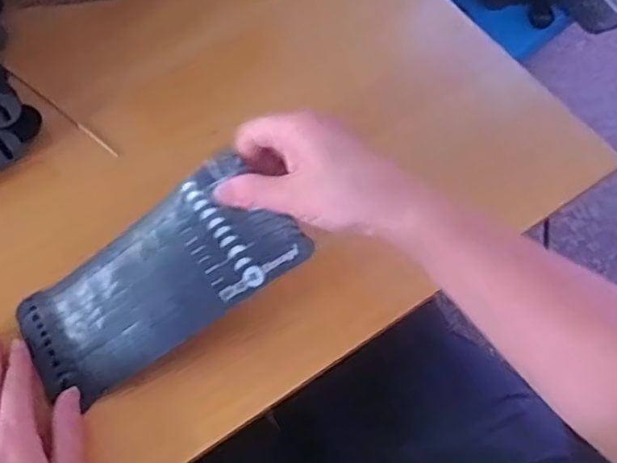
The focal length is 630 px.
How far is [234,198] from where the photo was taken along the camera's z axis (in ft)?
1.25

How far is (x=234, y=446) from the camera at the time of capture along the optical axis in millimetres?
471

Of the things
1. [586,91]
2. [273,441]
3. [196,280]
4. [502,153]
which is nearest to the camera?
[196,280]

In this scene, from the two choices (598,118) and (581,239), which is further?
(598,118)

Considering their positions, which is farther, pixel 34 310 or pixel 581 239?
pixel 581 239

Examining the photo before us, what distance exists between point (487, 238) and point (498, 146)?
30.7 cm

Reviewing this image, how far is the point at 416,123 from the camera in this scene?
679 millimetres

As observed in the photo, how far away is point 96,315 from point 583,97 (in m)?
1.15

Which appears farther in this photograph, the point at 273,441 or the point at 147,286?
the point at 273,441

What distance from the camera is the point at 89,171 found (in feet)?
1.92

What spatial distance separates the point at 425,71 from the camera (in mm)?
645

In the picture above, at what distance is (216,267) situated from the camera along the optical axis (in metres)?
0.40

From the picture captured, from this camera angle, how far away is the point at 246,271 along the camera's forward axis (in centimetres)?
39.8

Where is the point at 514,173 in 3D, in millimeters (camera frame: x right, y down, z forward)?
(202, -57, 637)

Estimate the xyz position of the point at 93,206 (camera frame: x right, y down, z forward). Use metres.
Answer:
(-0.204, -0.023, 0.591)

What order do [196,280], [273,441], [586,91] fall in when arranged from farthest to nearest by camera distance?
[586,91], [273,441], [196,280]

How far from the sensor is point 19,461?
0.36m

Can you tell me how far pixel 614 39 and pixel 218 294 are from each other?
1.21 meters

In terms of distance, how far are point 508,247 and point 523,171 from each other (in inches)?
11.76

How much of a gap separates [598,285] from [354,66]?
393 mm

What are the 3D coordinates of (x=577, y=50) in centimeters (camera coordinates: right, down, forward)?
(52.8, -35.7, 128.0)

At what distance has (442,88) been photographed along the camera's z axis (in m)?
0.64

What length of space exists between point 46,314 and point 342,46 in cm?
41.2
